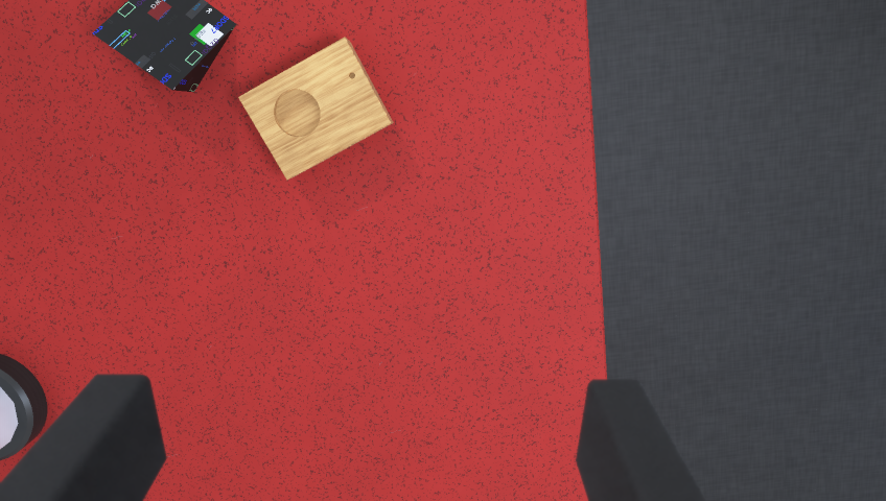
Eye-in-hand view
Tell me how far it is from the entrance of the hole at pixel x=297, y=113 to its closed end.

0.6 cm

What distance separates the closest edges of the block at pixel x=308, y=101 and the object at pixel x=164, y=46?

3.4 cm

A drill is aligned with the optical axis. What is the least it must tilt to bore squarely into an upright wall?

77 degrees

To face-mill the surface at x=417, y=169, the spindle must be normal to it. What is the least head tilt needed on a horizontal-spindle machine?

90 degrees

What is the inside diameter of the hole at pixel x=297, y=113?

3.2 cm

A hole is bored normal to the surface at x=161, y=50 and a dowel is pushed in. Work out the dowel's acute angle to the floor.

59 degrees

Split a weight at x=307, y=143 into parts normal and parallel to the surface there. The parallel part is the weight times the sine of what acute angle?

0 degrees

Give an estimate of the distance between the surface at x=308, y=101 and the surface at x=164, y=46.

10.1 cm

